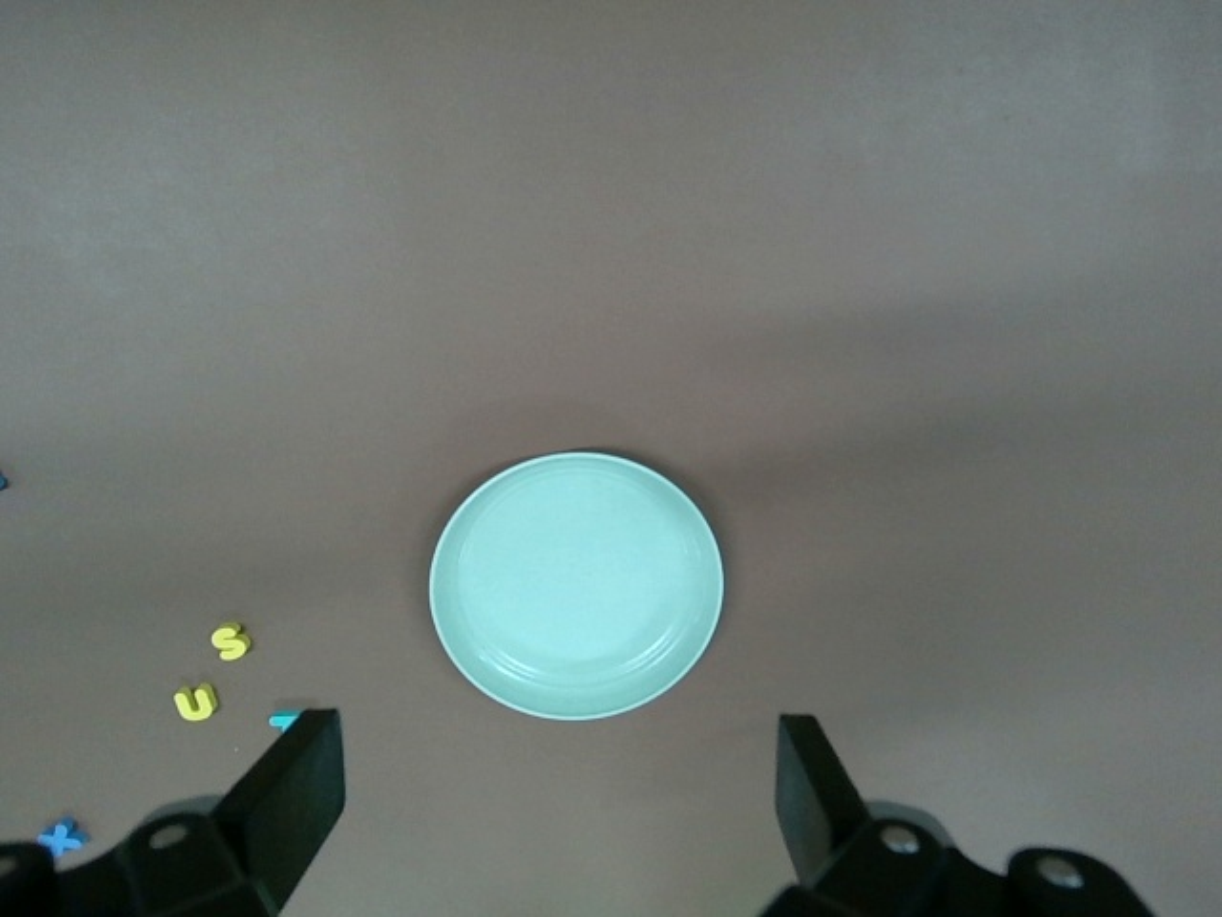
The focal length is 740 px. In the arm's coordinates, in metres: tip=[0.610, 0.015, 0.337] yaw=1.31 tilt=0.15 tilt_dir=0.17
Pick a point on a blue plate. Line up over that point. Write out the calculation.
Blue plate: pixel (575, 583)
Where the gripper would land: (561, 424)
Offset right in the image ~ 0.007 m
Offset up in the image ~ -0.114 m
Image right, in the arm's axes = (cos(yaw), sin(yaw)) = (cos(1.31), sin(1.31)) = (0.258, 0.966)
Image up, in the arm's axes = (-sin(yaw), cos(yaw)) = (-0.966, 0.258)
Move = offset right * image right + offset up * image up = 0.007 * (0.258, 0.966) + (-0.114) * (-0.966, 0.258) = (0.112, -0.023) m
New position = tip + move = (0.610, 0.015) + (0.112, -0.023) = (0.722, -0.008) m
Length of the move = sqrt(0.112**2 + (-0.023)**2) = 0.114 m
Lined up to begin with (within 0.02 m)? 0.114 >= 0.02, so no
